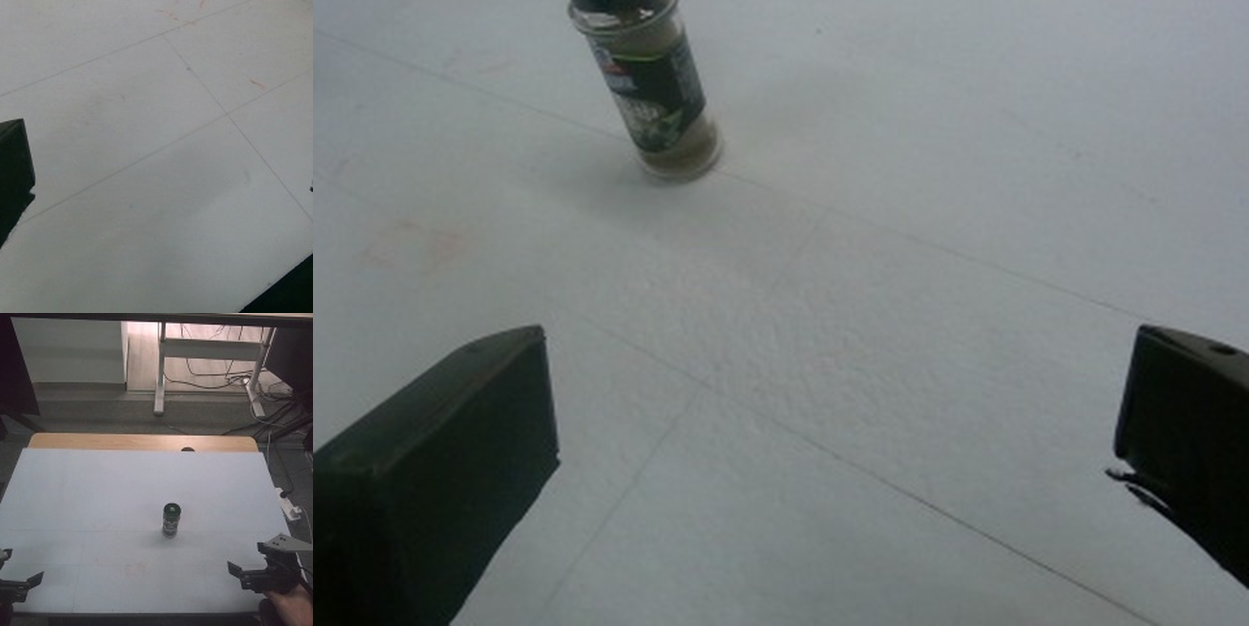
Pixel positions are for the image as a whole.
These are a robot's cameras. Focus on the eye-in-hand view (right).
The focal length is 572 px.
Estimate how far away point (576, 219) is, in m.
0.263
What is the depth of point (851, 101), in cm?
28.1
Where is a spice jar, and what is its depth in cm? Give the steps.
Position in the image: (655, 86)
Edge pixels: (610, 93), (695, 68)
Size in pixels = √((695 - 610)² + (93 - 68)²) = 89 px
Real size ≈ 3.6 cm
Depth = focal length · real size / size in pixels = 572 · 3.6 / 89 = 23.1 cm
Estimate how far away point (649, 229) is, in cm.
25.2
